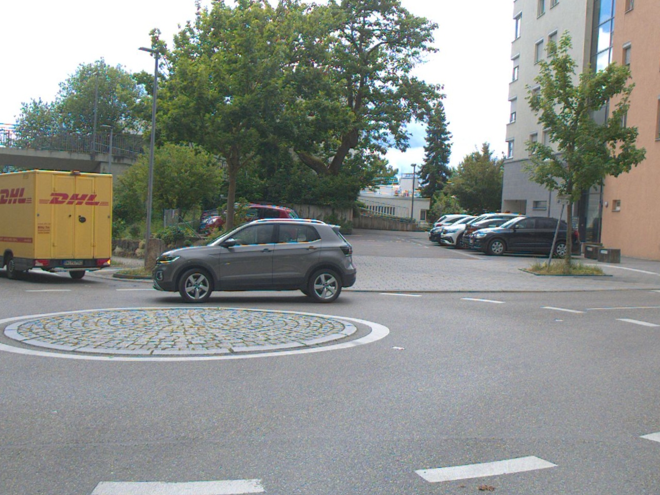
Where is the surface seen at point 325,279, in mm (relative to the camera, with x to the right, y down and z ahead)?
(-87, 599, 16410)

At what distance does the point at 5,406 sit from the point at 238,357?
10.2ft

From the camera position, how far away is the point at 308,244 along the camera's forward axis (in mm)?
16408

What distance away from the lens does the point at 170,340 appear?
1024 cm

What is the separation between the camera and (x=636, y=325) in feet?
43.2

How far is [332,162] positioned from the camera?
5467cm

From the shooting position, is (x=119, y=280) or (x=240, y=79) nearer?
(x=119, y=280)

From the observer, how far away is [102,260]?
832 inches

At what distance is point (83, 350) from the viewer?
974 centimetres

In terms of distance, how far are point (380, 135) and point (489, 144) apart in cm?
1527

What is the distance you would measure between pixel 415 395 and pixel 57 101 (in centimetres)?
5463

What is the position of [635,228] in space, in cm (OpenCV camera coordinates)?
(1328, -79, 3643)

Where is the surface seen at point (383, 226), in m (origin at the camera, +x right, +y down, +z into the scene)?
(3.69, -1.41, 57.17)

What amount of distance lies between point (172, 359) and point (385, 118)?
41457mm

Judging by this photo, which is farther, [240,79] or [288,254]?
[240,79]

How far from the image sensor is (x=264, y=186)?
164 feet

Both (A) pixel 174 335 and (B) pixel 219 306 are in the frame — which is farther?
(B) pixel 219 306

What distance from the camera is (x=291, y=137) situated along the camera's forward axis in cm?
2748

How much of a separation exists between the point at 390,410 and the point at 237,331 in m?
4.63

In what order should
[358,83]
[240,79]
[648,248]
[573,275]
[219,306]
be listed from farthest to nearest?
[358,83]
[648,248]
[240,79]
[573,275]
[219,306]

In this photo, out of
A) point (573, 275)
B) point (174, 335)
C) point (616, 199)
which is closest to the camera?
point (174, 335)

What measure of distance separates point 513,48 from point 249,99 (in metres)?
37.2

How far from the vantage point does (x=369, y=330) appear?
11.9 m
